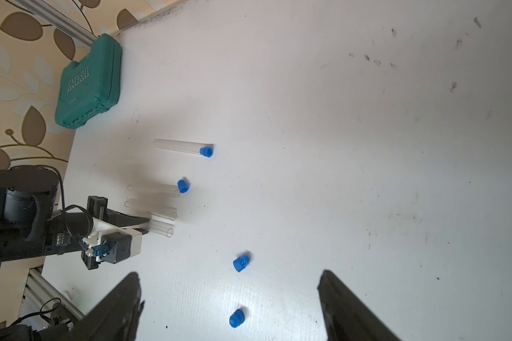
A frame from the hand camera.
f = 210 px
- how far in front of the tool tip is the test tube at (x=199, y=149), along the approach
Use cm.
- About 29.8cm, forward only.
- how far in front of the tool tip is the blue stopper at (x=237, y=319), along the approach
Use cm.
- About 10.6cm, forward only.
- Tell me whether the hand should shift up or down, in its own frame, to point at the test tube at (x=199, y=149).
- To aim directly at the test tube at (x=199, y=149), the end effector must shift, in its own frame, down.
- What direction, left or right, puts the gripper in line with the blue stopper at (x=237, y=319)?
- Right for the blue stopper at (x=237, y=319).
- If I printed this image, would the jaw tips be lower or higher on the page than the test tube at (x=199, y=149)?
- The jaw tips are lower in the image.
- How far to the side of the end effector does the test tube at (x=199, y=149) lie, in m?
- About 0.049m left.
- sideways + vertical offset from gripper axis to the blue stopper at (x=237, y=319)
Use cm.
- It's 1.6cm right and 21.2cm down in the gripper's frame.
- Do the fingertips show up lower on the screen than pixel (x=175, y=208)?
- Yes.
